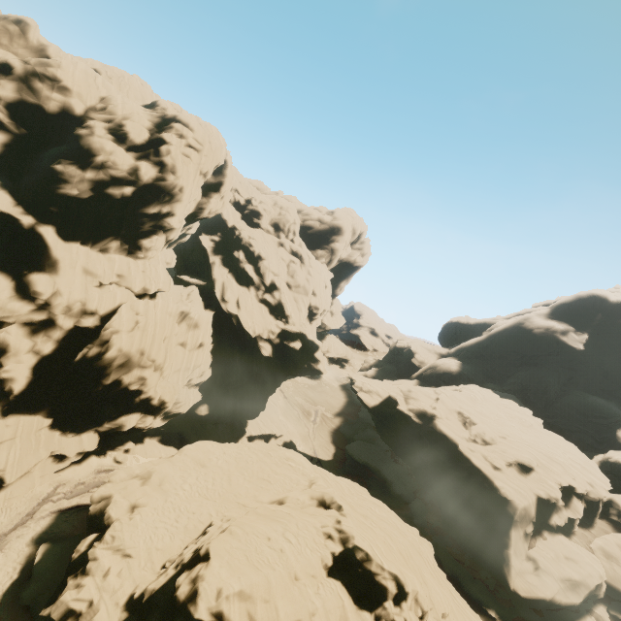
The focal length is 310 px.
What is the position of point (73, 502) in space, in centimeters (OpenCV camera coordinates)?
(-2032, 1641, 2659)

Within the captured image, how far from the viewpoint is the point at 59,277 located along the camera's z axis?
27375 millimetres

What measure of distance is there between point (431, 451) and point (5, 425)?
1886 inches

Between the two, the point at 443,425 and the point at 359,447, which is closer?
the point at 443,425

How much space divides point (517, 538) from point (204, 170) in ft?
179

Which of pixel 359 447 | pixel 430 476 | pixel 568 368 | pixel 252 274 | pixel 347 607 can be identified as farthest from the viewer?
pixel 568 368

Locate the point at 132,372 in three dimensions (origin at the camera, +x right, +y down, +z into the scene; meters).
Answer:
(-17.95, 6.21, 31.30)

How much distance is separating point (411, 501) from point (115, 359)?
45259 mm

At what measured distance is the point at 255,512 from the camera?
18.8 meters

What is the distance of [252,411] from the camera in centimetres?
5134

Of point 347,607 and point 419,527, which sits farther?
point 419,527

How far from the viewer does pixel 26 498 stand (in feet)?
82.4

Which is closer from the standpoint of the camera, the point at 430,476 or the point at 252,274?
the point at 430,476

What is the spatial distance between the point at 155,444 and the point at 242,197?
1888 inches

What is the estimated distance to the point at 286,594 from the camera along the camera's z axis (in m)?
13.7

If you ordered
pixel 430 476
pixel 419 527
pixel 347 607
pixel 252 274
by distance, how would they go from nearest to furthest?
pixel 347 607
pixel 419 527
pixel 430 476
pixel 252 274

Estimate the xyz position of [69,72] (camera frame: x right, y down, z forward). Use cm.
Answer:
(-2451, -2421, 3156)

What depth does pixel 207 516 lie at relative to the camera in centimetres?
2081

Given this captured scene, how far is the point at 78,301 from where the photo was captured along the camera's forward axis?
27.3 meters

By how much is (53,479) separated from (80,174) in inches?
1085

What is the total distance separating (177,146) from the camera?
3331 centimetres

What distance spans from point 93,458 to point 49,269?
19395mm

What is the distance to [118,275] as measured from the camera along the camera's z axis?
31.2 metres
